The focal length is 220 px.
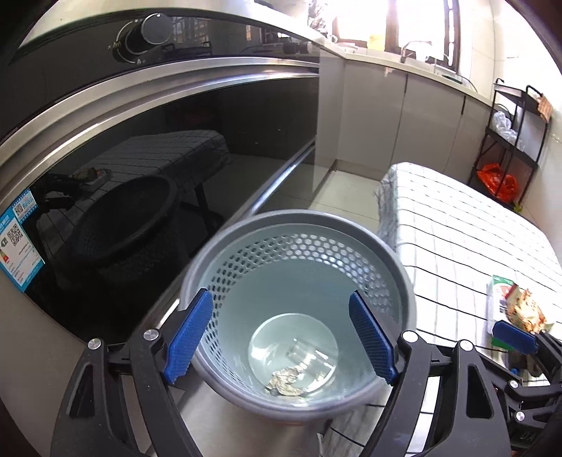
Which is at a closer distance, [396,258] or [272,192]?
[396,258]

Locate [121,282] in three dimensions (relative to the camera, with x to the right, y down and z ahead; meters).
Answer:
(-0.205, 0.060, 0.216)

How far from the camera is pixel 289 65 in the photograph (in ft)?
1.351

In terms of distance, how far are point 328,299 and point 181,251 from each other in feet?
0.870

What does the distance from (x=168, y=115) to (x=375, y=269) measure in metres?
0.336

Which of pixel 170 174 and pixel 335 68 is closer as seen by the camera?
pixel 170 174

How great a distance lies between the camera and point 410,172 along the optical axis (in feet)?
1.540

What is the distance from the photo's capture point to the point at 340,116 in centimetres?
108.4

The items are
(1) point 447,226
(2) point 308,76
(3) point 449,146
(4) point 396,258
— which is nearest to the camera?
(4) point 396,258

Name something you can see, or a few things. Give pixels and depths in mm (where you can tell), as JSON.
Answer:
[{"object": "dark glass-fronted oven", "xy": [158, 148]}, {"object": "round knob", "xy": [151, 33]}, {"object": "grey perforated bin", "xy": [299, 229], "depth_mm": 322}, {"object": "black wire shelf", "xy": [509, 140]}, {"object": "orange bag", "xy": [496, 183]}]

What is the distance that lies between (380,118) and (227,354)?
4.199ft

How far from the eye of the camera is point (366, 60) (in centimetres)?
80.0

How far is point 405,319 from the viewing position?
0.190m

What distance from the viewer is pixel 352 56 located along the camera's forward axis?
2.670 feet

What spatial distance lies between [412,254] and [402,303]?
0.097 m

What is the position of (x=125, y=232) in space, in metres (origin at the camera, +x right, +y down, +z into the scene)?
(-0.186, -0.004, 0.209)

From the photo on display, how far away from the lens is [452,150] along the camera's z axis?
0.878 metres

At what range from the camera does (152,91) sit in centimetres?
17.5
